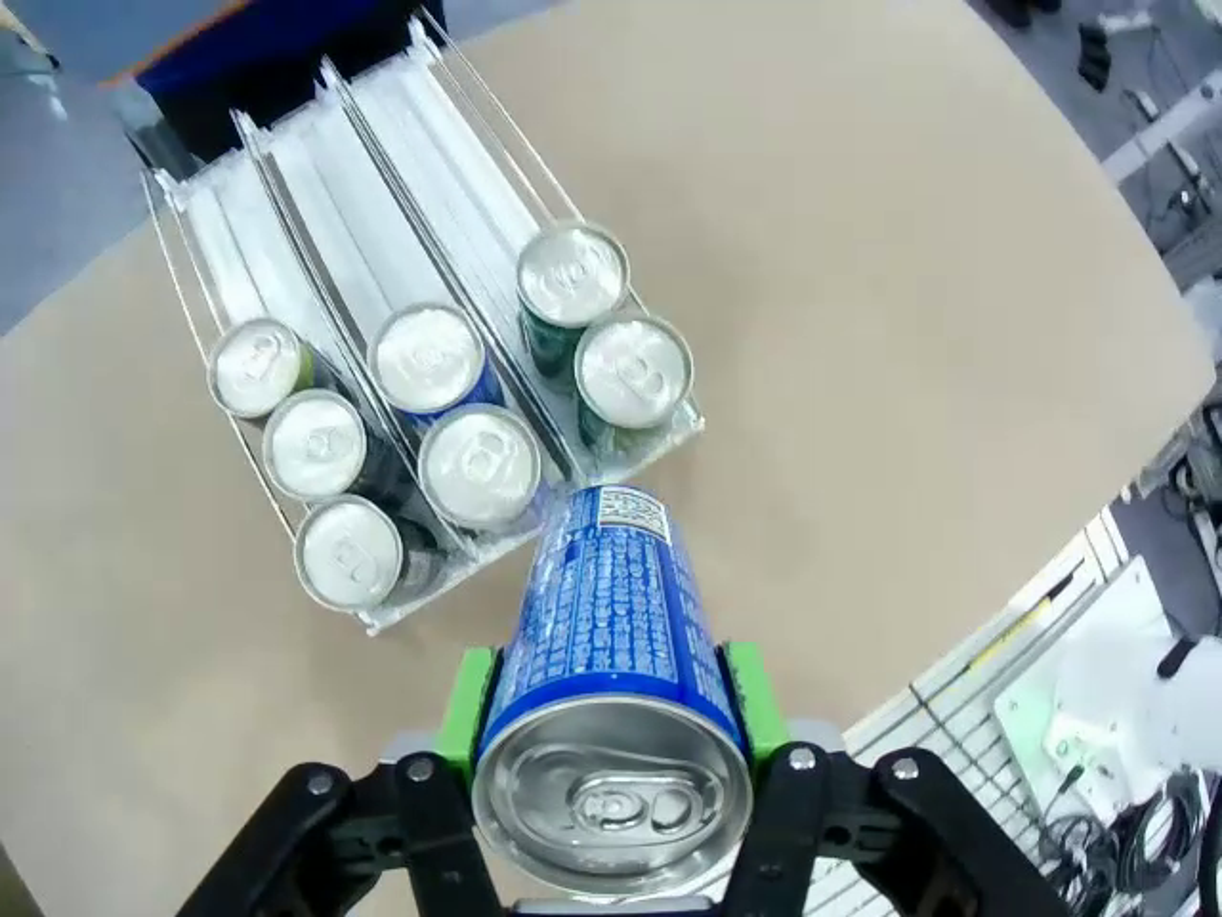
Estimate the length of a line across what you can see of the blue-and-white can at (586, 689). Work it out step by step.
Actual size ≈ 4.5 cm
Edge pixels: (495, 689), (726, 689)
Size in pixels = 726 - 495 = 231 px
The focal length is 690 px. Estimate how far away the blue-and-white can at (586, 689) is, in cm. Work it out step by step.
Depth = focal length * actual size / size in pixels = 690 * 4.5 / 231 = 13.4 cm
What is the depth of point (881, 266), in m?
0.467
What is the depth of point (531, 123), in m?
0.466
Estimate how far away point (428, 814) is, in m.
0.101
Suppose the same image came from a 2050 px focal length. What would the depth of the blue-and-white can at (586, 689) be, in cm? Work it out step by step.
Depth = focal length * actual size / size in pixels = 2050 * 4.5 / 231 = 39.9 cm
